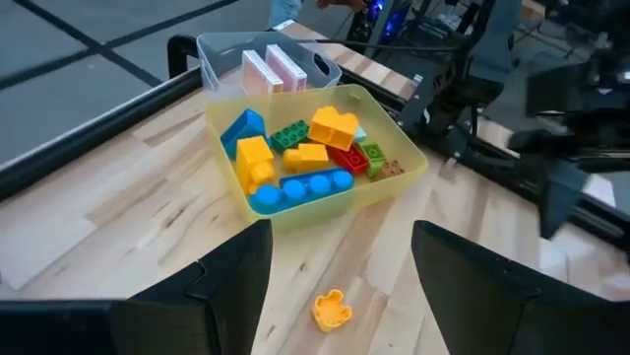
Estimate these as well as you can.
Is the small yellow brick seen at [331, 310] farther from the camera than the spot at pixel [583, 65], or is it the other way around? the small yellow brick seen at [331, 310]
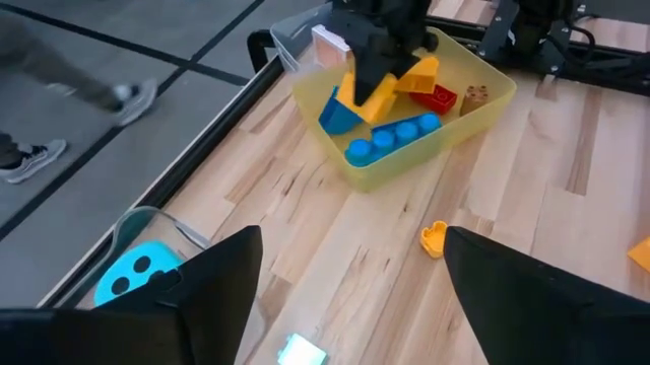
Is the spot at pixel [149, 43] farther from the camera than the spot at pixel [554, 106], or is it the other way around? the spot at pixel [149, 43]
